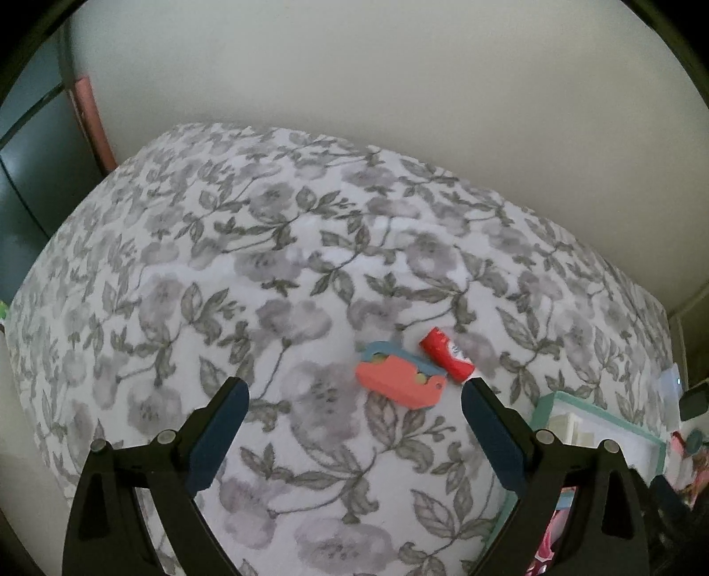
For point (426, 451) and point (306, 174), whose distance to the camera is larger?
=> point (306, 174)
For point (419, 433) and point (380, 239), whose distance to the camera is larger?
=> point (380, 239)
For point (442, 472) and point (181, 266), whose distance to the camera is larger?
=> point (181, 266)
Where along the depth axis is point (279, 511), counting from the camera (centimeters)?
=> 16.3 cm
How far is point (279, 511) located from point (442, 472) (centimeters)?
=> 13.5 cm
